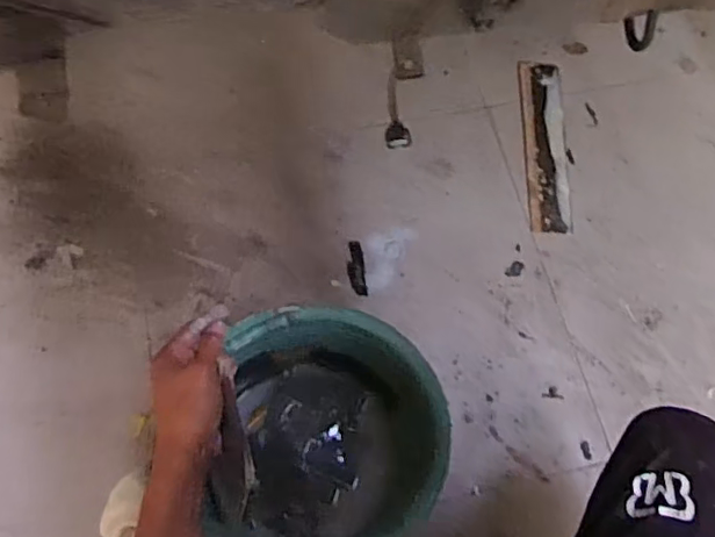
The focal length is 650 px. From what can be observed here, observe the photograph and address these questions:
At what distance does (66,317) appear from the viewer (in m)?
0.923

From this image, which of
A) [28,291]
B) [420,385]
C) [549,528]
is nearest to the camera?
[420,385]

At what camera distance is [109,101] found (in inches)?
39.57

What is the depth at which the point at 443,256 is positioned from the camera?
0.987m

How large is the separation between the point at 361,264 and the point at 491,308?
0.204m

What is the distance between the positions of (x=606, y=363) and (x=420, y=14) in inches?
22.26

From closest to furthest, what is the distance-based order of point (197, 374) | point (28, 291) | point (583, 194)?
point (197, 374), point (28, 291), point (583, 194)

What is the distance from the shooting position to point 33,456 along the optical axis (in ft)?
2.714

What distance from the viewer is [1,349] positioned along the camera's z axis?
0.883m

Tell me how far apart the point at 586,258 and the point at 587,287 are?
0.153 feet

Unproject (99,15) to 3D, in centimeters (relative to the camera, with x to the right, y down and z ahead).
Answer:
(-22.4, -21.9, 56.3)

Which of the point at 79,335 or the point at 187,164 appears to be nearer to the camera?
the point at 79,335

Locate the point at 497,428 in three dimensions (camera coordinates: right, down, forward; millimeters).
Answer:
(190, 216, 882)

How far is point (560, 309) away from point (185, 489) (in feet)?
2.090

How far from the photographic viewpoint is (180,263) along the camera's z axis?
0.970 m

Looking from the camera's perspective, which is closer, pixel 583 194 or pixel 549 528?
pixel 549 528

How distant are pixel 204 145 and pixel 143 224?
15.7 cm

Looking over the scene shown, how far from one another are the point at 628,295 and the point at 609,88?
0.377 meters

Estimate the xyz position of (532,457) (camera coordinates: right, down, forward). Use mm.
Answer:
(233, 252, 869)

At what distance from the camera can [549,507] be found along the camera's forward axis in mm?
846

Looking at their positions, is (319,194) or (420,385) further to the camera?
(319,194)

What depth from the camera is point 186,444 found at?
1.694 ft

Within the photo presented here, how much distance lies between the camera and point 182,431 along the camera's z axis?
1.703 ft
